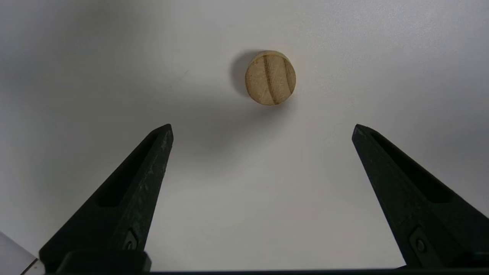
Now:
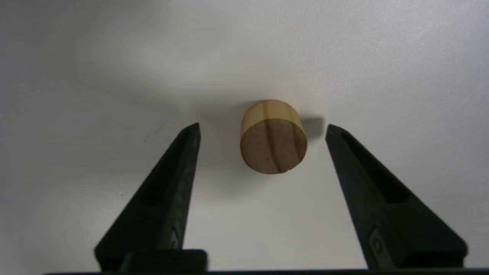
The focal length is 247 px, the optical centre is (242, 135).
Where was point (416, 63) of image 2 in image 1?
[379, 20]
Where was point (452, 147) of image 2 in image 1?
[417, 95]
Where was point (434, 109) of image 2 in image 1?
[398, 60]
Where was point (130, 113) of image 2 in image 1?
[163, 61]
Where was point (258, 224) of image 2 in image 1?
[259, 170]
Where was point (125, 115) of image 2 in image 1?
[159, 63]
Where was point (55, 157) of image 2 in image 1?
[100, 100]
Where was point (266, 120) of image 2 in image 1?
[264, 57]
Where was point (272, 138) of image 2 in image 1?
[269, 72]
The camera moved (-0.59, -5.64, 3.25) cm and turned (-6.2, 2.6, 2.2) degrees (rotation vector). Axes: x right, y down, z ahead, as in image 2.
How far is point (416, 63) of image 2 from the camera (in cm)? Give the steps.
In image 1: (379, 20)
Lens distortion: small
With the camera's turn undone = (379, 20) rotated by (6.2, -2.6, -2.2) degrees = (367, -16)
Parallax in y = -16 − 63 = -79 px
Pixels from centre = -16 − 135 = -151 px
Depth = (focal length × move down − pixels from centre × move ahead) / parallax = (247 × (-5.64) − (-151) × 3.25) / (-79) = (-1393.08 − (-490.75)) / (-79) = -902.33 / (-79) = 11.4 cm
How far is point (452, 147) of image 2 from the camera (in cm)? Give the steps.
In image 1: (417, 95)
Lens distortion: small
With the camera's turn undone = (417, 95) rotated by (6.2, -2.6, -2.2) degrees = (403, 62)
Parallax in y = 62 − 147 = -85 px
Pixels from centre = 62 − 135 = -73 px
Depth = (focal length × move down − pixels from centre × move ahead) / parallax = (247 × (-5.64) − (-73) × 3.25) / (-85) = (-1393.08 − (-237.25)) / (-85) = -1155.83 / (-85) = 13.6 cm
